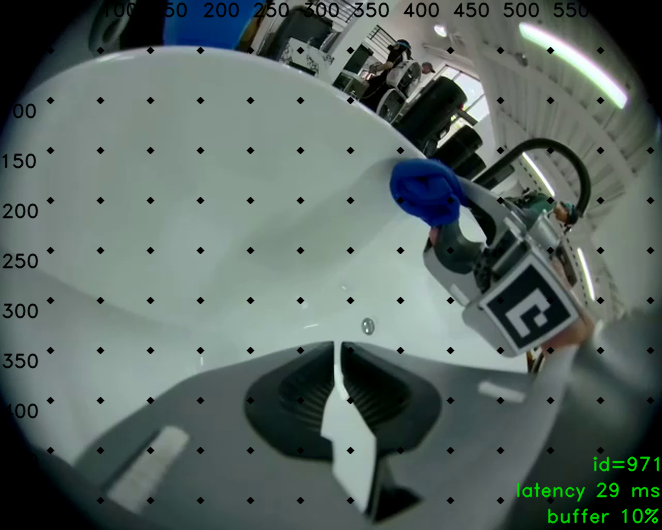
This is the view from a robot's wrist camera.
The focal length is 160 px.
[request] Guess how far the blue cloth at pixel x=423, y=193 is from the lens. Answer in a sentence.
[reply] Measured from the camera, the blue cloth at pixel x=423, y=193 is 4.3 inches away.
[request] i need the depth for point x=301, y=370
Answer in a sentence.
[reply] Point x=301, y=370 is at a depth of 2.7 inches.
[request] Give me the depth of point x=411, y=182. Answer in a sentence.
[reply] The picture puts point x=411, y=182 at a depth of 4.4 inches.
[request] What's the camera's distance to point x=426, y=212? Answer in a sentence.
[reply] The distance from the camera to point x=426, y=212 comes out to 4.9 inches.
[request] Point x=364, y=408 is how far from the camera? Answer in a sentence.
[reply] From the viewpoint of this photo, point x=364, y=408 is 3.1 inches away.
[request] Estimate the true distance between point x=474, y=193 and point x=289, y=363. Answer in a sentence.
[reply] Point x=289, y=363 lies at a distance from point x=474, y=193 of about 8.0 inches.
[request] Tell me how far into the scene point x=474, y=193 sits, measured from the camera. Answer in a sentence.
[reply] From the lens, point x=474, y=193 is about 4.5 inches away.
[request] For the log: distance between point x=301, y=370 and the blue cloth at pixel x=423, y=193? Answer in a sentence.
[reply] The direct distance between point x=301, y=370 and the blue cloth at pixel x=423, y=193 works out to 5.8 inches.
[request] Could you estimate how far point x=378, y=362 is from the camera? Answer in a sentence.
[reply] The picture puts point x=378, y=362 at a depth of 2.9 inches.
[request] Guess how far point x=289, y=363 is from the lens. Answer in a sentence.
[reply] From the lens, point x=289, y=363 is about 2.8 inches away.
